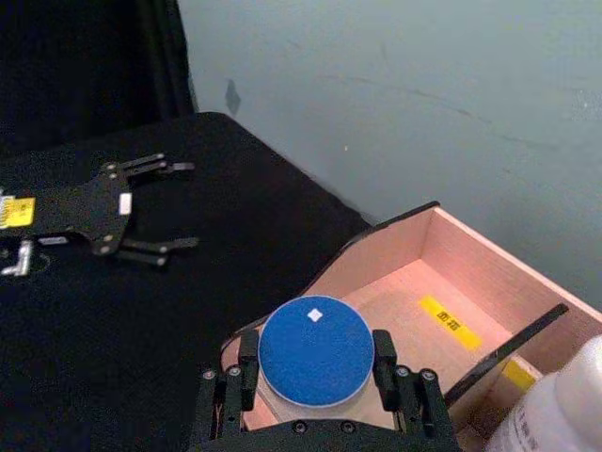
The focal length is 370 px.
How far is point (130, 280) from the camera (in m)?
0.41
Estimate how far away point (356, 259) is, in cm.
26.8
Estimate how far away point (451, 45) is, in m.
0.31
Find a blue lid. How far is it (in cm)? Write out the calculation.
Pixel: (316, 346)
Edges: (259, 351), (373, 351)
Apparent span = 373 - 259 = 114 px
Real span ≈ 4.6 cm
Distance from the camera = focal length × real span / apparent span = 370 × 4.6 / 114 = 14.9 cm
